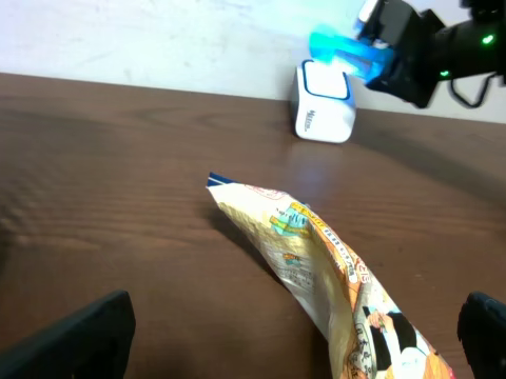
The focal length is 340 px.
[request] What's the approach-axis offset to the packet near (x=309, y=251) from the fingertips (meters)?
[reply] 0.129 meters
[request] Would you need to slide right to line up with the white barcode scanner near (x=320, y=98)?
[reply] Yes
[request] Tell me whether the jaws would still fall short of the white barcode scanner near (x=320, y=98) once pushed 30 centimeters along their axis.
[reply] Yes
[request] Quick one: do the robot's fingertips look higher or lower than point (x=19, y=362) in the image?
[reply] Higher
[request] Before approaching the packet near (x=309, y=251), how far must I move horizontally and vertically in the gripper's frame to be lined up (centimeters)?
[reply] 1.1 centimeters to the right, then 7.4 centimeters down
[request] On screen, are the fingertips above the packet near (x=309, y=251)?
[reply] No
